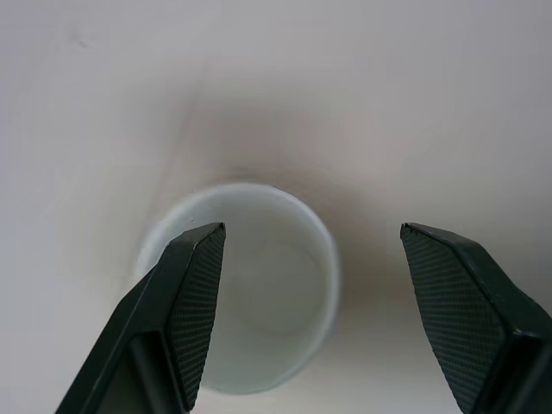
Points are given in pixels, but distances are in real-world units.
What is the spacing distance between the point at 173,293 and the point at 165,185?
0.585 ft

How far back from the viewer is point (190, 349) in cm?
7.0

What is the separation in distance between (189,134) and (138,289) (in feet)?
0.611

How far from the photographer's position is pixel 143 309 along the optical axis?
6.2 cm

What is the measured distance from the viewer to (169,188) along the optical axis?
22.9cm

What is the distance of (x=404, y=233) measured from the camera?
10.4 centimetres

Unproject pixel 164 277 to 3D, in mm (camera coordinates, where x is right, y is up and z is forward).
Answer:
(-22, -14, 68)

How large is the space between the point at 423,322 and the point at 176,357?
0.065 metres

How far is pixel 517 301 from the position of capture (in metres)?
0.063

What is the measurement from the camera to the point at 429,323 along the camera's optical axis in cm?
8.7

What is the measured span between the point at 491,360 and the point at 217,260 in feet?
0.220

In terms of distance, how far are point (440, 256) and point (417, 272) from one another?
0.018m

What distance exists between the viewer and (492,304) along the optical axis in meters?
0.063

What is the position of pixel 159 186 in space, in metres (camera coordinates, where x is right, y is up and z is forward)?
(-0.079, 0.015, 0.231)

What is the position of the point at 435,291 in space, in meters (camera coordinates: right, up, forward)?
(0.039, -0.021, 0.084)

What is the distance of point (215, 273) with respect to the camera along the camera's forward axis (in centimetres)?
9.3

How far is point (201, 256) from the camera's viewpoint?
0.079m
